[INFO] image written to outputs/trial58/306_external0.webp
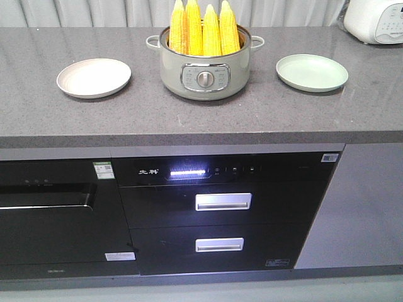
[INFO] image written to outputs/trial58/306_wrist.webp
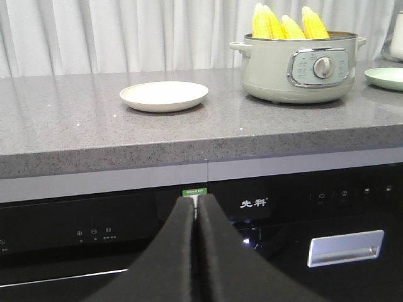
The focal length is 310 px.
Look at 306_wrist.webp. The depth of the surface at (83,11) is 1004 millimetres.
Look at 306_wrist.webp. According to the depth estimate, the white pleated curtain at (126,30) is 1051 millimetres from the camera.
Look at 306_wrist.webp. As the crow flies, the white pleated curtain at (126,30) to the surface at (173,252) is 1072 millimetres.
